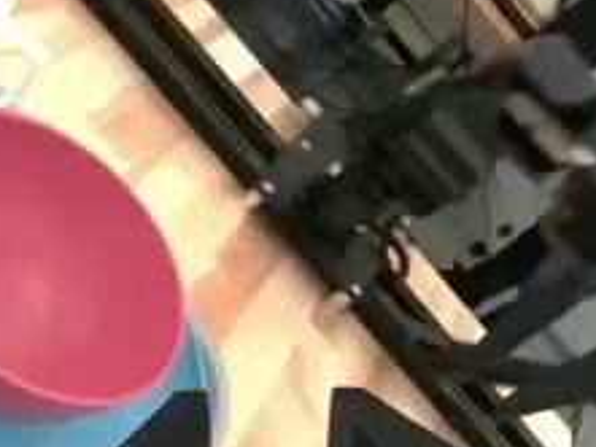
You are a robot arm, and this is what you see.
What's the spatial distance between the pink bowl at <28, 276> and the surface at <311, 362>?
27.7 cm.

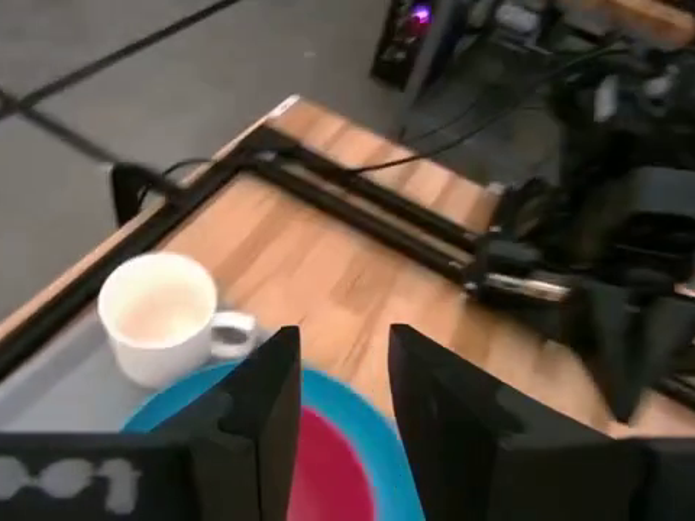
What's the spatial distance between the mug at <162, 317> and the surface at <404, 42>?
227.1 cm.

